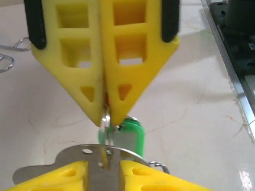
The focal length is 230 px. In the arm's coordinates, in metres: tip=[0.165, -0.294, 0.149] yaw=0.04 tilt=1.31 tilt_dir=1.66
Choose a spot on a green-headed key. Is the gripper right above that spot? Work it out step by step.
Green-headed key: pixel (134, 135)
Spot straight below the gripper: (105, 176)
Error right in the image ~ 0.014 m
Error up in the image ~ 0.017 m
Image right, in the arm's axes = (cos(yaw), sin(yaw)) = (cos(0.04), sin(0.04)) = (0.999, 0.040)
Image up, in the arm's axes = (-sin(yaw), cos(yaw)) = (-0.040, 0.999)
Move = error right * image right + error up * image up = 0.014 * (0.999, 0.040) + 0.017 * (-0.040, 0.999) = (0.013, 0.018) m
Target = tip + move = (0.165, -0.294) + (0.013, 0.018) = (0.178, -0.276) m
Length of the move = sqrt(0.013**2 + 0.018**2) = 0.022 m
Lined up (within 0.02 m)? 0.022 >= 0.02, so no
